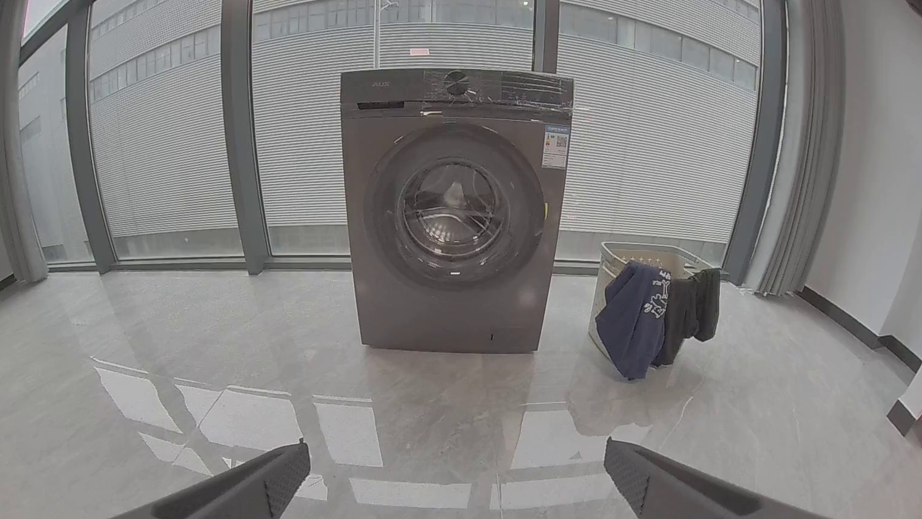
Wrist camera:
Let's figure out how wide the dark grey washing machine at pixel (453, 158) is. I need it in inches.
22.9 inches
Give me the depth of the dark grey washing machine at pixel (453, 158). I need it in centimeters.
76.6 centimeters
